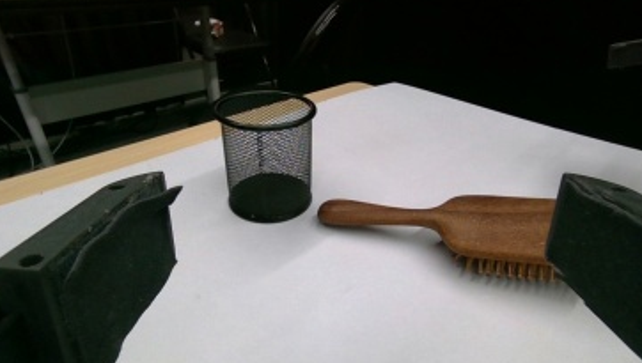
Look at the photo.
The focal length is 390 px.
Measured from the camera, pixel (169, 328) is 26 cm away.
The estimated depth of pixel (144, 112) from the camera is 212 cm.
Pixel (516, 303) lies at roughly 28 cm from the camera.
